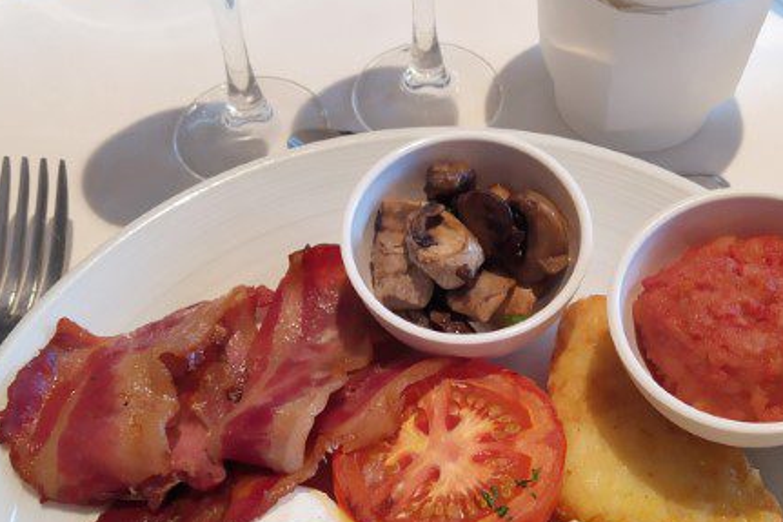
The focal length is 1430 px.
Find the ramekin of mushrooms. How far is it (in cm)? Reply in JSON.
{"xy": [467, 242], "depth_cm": 39.5}
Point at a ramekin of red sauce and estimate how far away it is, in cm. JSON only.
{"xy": [751, 315], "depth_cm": 37.0}
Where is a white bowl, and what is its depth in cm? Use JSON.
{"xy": [742, 222], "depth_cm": 39.9}
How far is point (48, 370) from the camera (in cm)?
39.9
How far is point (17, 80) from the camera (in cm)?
51.5
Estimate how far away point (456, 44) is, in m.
0.522
